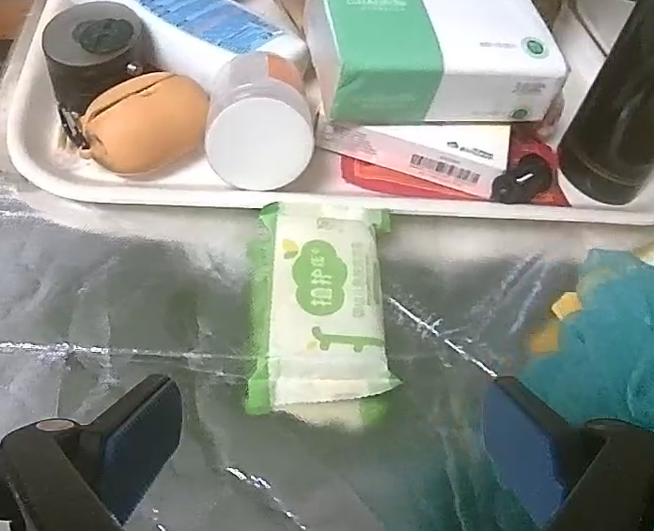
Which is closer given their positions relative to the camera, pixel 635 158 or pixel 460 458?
pixel 460 458

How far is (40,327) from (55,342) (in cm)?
1.1

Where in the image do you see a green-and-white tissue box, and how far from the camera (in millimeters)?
(425, 46), 345 millimeters

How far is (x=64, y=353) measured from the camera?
294 mm

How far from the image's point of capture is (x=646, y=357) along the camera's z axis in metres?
0.226

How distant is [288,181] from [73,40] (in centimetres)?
14.6

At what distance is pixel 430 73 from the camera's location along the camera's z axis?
34.3 cm

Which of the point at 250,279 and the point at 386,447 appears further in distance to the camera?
the point at 250,279

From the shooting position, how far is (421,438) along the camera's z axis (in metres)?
0.306

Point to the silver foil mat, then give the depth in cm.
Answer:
(58, 299), 31.1 cm

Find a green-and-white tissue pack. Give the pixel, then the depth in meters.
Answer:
[321, 323], 0.307 meters

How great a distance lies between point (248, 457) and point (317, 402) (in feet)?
0.136

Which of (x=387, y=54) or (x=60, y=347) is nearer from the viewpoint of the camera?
(x=60, y=347)

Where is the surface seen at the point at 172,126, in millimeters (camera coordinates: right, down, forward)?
(-78, -69, 339)

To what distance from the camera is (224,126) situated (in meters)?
0.327

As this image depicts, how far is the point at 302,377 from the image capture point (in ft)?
0.973

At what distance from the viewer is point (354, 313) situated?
0.312 m

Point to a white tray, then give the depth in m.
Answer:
[115, 187], 0.350 m

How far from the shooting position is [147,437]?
0.129 meters

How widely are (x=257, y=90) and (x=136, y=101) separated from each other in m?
0.064

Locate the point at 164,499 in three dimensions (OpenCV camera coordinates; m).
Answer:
(-0.065, 0.094, 0.264)
